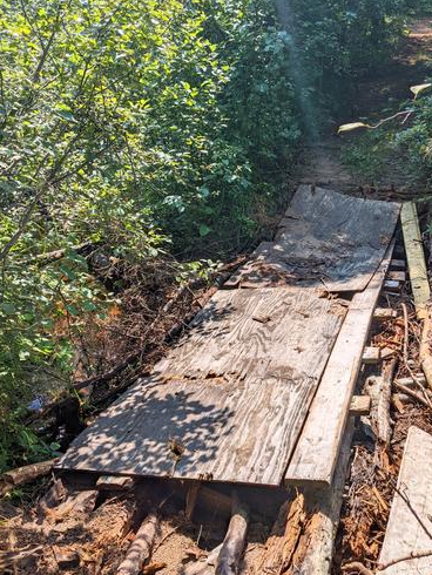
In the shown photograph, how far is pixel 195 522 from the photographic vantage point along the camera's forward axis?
3.37 metres

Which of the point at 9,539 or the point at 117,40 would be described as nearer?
the point at 9,539

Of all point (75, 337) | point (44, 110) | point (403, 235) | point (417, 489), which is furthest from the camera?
point (403, 235)

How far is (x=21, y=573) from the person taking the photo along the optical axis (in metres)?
2.91

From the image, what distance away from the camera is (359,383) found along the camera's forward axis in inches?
184

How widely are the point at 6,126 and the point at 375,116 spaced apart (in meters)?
8.96

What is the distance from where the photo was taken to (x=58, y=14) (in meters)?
3.82

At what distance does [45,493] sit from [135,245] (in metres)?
2.16

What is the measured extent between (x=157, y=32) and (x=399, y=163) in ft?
18.2

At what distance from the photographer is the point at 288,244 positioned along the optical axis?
7.10 metres

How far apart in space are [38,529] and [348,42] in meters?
10.7

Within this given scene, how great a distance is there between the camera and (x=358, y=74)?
1234cm

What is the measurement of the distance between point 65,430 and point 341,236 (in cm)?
426

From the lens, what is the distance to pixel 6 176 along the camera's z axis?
136 inches

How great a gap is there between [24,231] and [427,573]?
2995 mm

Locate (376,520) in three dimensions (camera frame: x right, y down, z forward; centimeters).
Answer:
(90, 131, 331)

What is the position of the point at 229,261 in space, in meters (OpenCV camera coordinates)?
(0.16, -0.31, 6.98)

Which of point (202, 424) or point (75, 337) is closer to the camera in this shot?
point (202, 424)

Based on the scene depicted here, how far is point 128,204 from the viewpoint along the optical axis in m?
4.85

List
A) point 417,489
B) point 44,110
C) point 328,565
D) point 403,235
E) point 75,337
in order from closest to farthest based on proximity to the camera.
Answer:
point 328,565, point 417,489, point 44,110, point 75,337, point 403,235

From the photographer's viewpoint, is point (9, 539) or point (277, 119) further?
point (277, 119)

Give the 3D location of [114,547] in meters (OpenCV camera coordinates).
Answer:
(-0.53, 1.36, 3.11)

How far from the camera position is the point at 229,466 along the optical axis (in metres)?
3.38
